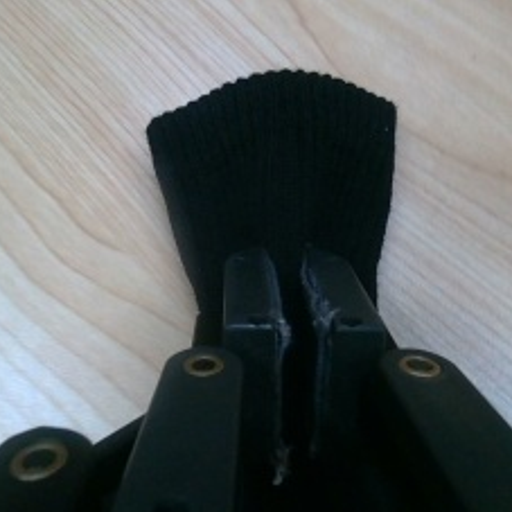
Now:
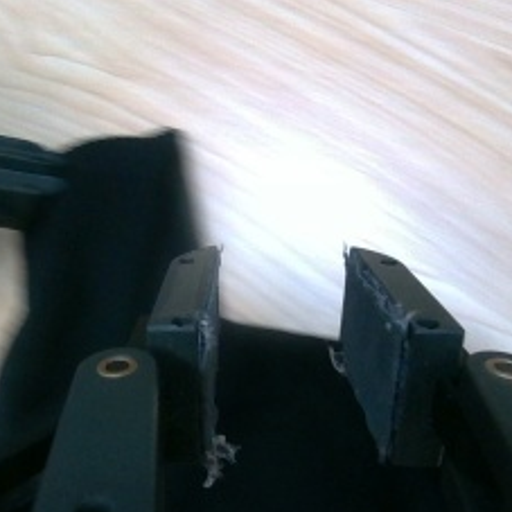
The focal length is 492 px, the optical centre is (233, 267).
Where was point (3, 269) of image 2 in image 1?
out of view
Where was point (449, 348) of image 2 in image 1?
on the gripper
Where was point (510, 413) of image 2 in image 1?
on the gripper
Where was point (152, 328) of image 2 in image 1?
on the gripper
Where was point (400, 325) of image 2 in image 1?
on the gripper
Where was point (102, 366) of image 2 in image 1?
on the gripper
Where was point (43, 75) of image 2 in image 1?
out of view
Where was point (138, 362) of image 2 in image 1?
on the gripper
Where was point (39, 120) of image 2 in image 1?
out of view
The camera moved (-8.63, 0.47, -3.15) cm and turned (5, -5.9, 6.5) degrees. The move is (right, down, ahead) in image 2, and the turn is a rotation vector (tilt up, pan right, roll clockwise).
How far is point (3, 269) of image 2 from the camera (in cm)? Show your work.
Same point in image 1: out of view, so can't triangulate
Estimated depth ≈ 19.7 cm
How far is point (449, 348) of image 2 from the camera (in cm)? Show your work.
Same point in image 1: it moves with the camera, so can't triangulate
Estimated depth ≈ 7.3 cm
